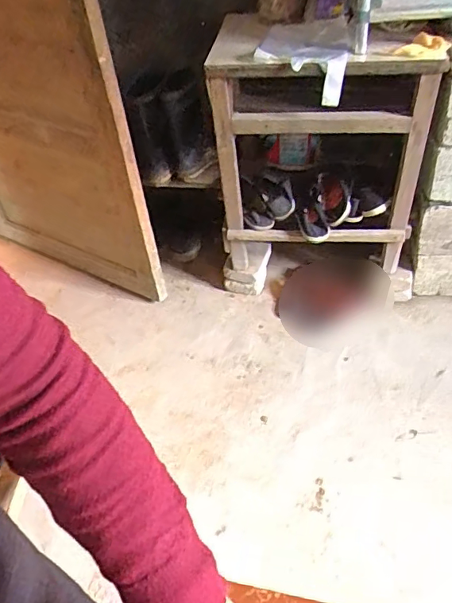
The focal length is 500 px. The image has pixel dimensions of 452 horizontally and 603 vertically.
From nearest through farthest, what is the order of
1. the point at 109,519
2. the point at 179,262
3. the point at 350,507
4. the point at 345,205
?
1. the point at 109,519
2. the point at 350,507
3. the point at 345,205
4. the point at 179,262

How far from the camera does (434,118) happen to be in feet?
3.793

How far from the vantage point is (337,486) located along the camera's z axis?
1.119 metres

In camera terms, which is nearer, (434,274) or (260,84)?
(260,84)

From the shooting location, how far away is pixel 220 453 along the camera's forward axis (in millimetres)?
1195

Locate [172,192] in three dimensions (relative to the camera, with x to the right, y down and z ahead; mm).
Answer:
(-168, -345, 1563)

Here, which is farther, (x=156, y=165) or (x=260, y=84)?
(x=156, y=165)

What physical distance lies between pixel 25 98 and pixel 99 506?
1256 millimetres

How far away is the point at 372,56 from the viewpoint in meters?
1.112

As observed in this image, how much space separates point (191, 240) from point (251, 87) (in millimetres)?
524

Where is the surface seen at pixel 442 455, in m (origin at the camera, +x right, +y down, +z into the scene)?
(0.498, 0.353, 1.144)

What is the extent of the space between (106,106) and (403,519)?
1.100 meters

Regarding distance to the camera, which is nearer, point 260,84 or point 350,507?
point 350,507

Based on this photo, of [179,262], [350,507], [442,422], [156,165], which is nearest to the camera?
[350,507]

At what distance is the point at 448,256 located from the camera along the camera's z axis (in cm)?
141.4

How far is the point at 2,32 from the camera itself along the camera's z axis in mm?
1194

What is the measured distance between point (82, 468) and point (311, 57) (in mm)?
1079

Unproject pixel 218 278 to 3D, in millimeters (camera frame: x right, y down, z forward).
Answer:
(-23, -73, 1585)

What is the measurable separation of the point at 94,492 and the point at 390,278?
1.343 m

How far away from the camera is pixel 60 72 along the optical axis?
114.5 cm

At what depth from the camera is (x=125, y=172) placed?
1238mm

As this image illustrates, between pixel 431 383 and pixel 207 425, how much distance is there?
1.937ft

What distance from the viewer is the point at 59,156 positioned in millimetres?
1350
